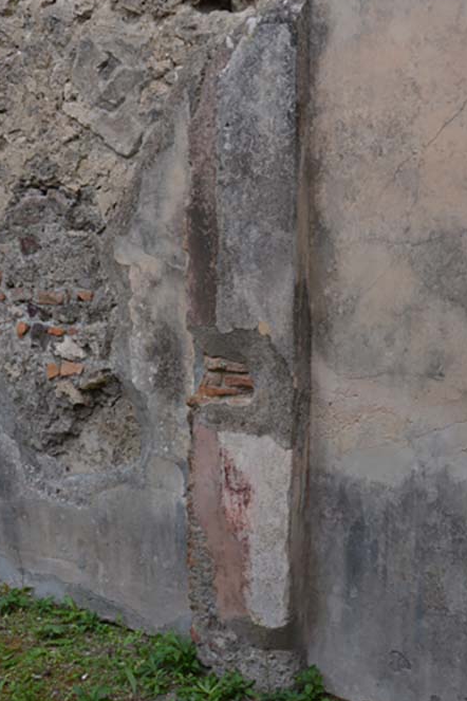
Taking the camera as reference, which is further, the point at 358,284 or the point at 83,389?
the point at 83,389

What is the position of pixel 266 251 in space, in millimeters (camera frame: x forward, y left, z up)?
(2982, -113, 336)

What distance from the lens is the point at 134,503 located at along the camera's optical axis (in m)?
3.70

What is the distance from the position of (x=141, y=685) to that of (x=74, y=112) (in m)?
2.30

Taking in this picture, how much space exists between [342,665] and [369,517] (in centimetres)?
57

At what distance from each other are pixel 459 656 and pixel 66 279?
2156 millimetres

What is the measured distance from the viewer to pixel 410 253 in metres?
2.79

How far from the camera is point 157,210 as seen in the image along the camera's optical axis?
349 cm

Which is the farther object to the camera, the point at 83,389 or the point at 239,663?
the point at 83,389

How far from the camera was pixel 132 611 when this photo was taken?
149 inches

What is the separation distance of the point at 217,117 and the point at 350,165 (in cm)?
50

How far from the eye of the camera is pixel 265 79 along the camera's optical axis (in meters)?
2.94

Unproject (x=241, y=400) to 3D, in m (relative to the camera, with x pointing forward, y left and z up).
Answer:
(3.10, -0.03, -0.17)

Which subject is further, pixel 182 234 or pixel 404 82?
pixel 182 234

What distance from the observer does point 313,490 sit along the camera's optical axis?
3118mm

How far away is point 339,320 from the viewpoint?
3.00 metres

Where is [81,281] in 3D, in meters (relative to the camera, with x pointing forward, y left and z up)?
(3.76, 0.64, 0.29)

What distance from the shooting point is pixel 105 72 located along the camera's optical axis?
3.60 metres

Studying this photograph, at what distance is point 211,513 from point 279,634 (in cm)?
48

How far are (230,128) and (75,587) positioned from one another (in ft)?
7.13

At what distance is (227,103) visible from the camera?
3.01 meters
